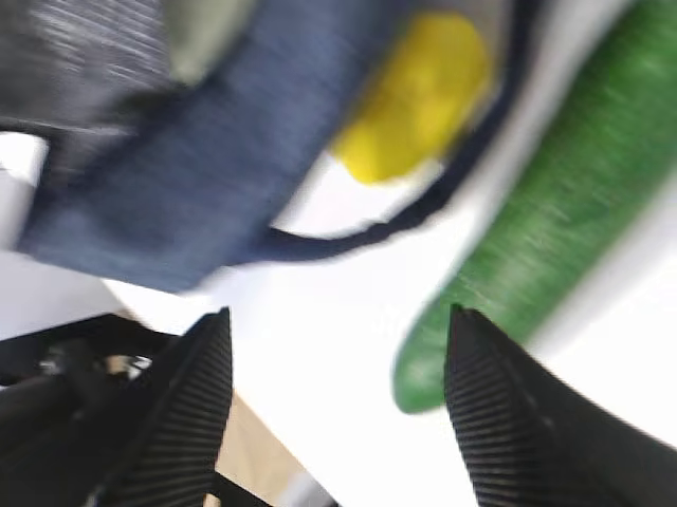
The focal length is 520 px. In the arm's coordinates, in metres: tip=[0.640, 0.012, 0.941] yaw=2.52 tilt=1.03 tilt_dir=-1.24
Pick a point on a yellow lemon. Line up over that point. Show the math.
Yellow lemon: pixel (417, 105)
Going straight down, the gripper lands at: (612, 316)
Offset right in the picture ~ -0.020 m
Offset up in the picture ~ 0.072 m
Picture right, in the arm's axes = (cos(yaw), sin(yaw)) = (cos(2.52), sin(2.52)) = (-0.813, 0.582)
Picture up, in the arm's axes = (-sin(yaw), cos(yaw)) = (-0.582, -0.813)
Move = offset right * picture right + offset up * picture up = -0.020 * (-0.813, 0.582) + 0.072 * (-0.582, -0.813) = (-0.026, -0.070) m
New position = tip + move = (0.640, 0.012) + (-0.026, -0.070) = (0.614, -0.058) m
Distance to move = sqrt((-0.026)**2 + (-0.070)**2) = 0.075 m
Lined up already (within 0.02 m)? 0.075 >= 0.02, so no
